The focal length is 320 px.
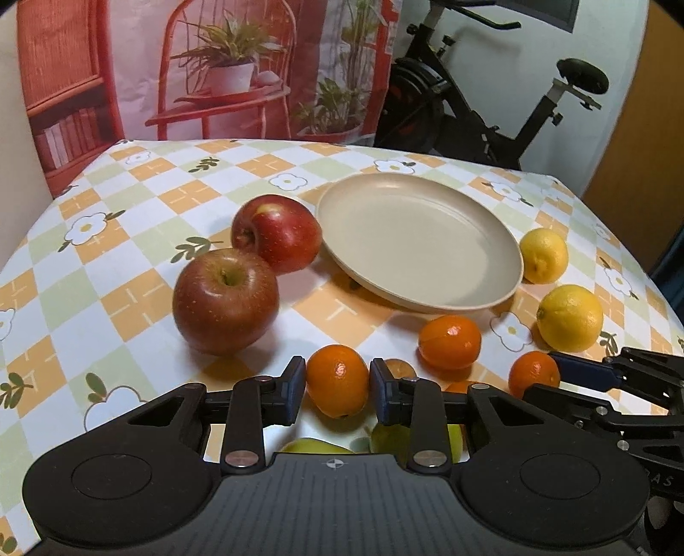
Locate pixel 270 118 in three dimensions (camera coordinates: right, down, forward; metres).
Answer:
(-0.199, -0.529, 0.878)

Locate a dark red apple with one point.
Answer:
(226, 299)

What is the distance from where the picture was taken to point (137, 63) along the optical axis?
47.5cm

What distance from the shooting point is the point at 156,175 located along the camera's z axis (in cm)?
34.8

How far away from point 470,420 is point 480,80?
160.5 centimetres

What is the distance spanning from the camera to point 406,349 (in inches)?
8.61

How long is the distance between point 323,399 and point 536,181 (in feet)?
1.94

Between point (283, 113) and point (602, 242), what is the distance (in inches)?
36.46

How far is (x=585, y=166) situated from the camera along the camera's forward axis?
3.372ft

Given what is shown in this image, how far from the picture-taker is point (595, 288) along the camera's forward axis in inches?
11.66

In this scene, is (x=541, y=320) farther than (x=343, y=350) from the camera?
Yes

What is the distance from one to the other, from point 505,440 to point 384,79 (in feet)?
4.55

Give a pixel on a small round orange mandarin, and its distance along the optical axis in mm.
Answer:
(338,380), 152 mm

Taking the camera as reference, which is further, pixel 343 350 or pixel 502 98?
pixel 502 98

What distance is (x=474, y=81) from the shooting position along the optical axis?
3.860 feet

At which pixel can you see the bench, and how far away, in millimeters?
(128, 266), 238 millimeters

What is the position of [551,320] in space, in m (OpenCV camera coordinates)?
(0.170, 0.024, 0.210)

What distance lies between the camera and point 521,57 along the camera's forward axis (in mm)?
955

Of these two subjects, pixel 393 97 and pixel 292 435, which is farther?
pixel 393 97

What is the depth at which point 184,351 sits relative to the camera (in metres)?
0.20
